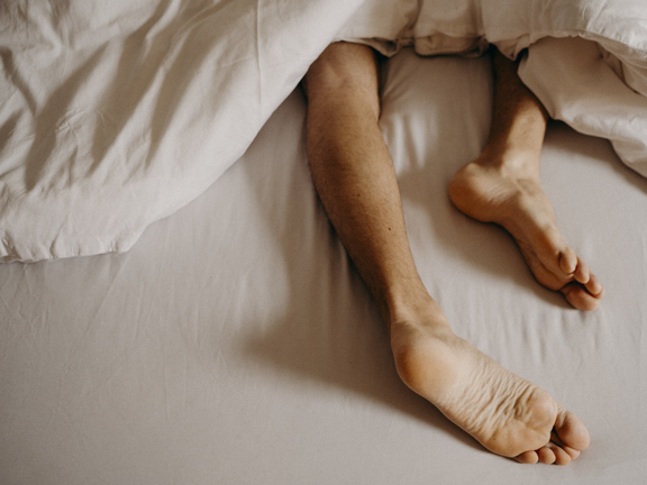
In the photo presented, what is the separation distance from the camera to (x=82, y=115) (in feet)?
2.76

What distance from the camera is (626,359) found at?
2.26ft

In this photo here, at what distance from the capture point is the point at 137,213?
792 mm

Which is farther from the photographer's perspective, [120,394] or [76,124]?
[76,124]

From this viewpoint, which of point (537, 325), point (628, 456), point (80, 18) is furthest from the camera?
point (80, 18)

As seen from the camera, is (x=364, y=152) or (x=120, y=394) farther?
(x=364, y=152)

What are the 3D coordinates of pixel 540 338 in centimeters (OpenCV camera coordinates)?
(30, 13, 72)

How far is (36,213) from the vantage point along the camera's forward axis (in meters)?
0.76

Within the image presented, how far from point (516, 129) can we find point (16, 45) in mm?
830

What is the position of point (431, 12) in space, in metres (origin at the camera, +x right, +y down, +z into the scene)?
(0.20, -0.42, 0.98)

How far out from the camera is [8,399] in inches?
27.3

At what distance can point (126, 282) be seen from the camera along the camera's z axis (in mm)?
788

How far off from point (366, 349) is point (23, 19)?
0.76 metres

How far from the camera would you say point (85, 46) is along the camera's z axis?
2.96ft

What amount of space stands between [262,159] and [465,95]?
15.4 inches

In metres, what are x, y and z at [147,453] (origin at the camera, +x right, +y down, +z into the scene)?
(-0.21, 0.25, 0.65)

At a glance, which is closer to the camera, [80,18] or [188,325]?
[188,325]

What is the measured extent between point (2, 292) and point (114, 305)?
0.52 ft

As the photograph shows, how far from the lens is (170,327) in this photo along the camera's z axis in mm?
743

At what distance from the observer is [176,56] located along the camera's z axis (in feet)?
2.88

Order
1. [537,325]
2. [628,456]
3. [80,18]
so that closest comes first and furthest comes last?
[628,456], [537,325], [80,18]

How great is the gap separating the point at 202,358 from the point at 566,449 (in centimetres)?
46

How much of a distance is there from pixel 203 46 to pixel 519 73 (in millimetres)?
546
